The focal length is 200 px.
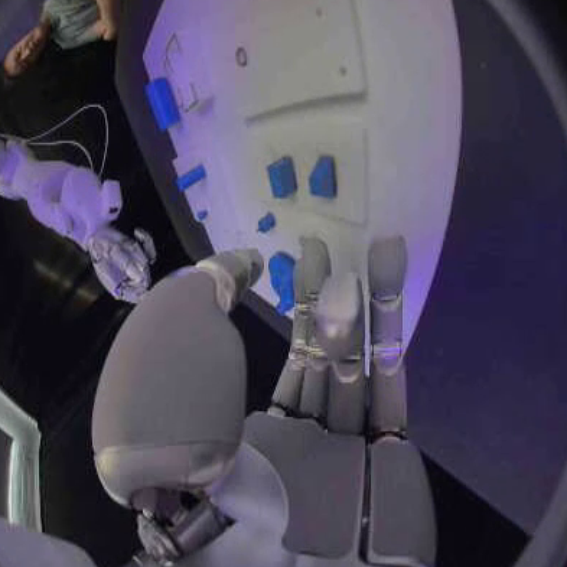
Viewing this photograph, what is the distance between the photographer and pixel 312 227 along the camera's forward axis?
0.177m

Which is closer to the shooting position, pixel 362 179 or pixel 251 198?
pixel 362 179

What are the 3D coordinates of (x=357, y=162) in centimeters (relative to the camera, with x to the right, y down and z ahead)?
(4.7, -6.1, 11.2)

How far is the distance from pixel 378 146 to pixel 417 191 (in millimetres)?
31

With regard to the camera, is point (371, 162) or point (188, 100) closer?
point (371, 162)

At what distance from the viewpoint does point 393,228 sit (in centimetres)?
12.1

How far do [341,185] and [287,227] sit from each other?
3.36 inches

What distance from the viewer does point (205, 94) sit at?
16.3 centimetres

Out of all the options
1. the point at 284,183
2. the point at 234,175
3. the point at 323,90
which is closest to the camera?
the point at 323,90

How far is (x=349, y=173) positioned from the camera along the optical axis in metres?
0.119

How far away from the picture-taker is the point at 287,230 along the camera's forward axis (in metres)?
0.208

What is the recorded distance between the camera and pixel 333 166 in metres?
0.123

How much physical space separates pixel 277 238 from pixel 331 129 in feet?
0.423

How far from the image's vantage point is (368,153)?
0.108 meters

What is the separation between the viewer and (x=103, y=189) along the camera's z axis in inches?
9.80

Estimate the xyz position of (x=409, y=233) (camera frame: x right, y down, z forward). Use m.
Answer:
(0.082, -0.027, 0.114)

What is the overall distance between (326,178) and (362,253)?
2.27 inches

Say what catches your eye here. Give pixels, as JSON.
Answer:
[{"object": "board", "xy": [390, 87]}]
